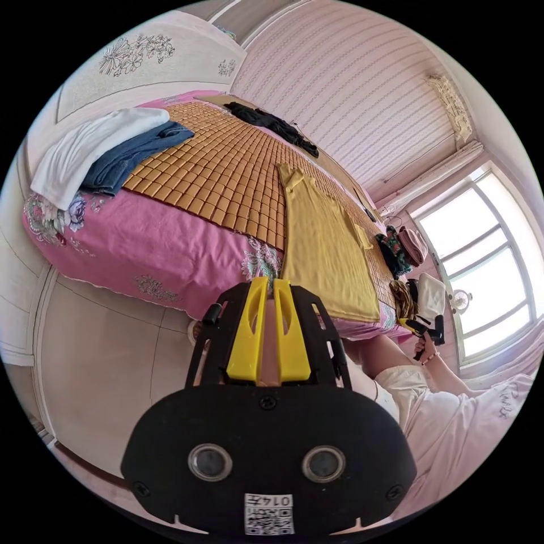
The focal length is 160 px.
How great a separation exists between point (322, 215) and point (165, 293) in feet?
1.745

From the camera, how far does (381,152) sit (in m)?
1.360

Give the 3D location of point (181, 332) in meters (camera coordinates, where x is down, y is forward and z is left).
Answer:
(0.223, 0.561, 0.373)

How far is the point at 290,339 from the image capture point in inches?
2.99

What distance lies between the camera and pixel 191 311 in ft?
1.229

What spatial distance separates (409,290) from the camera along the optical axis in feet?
2.765

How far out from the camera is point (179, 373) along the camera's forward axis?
1.615ft

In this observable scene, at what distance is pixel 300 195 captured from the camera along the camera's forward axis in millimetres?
492

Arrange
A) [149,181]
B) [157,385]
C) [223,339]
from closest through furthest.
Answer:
1. [223,339]
2. [149,181]
3. [157,385]

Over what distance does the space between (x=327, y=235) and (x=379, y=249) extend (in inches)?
26.07

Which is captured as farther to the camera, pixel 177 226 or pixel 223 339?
pixel 177 226

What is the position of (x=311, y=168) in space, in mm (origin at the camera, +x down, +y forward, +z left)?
(-642, 787, -226)

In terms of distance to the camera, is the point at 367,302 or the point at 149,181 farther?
the point at 367,302

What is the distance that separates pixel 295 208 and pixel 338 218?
0.297 meters

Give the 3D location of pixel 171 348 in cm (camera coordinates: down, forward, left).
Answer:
(27.8, 51.8, 40.1)

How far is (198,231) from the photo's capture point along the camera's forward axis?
9.55 inches

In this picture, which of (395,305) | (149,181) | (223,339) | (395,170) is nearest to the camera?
(223,339)

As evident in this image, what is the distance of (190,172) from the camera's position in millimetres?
275

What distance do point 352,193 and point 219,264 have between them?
53.53 inches

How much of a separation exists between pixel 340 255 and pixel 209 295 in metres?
0.409

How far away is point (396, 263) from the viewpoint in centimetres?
84.8

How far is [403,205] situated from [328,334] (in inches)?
108.24

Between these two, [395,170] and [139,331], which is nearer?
[139,331]
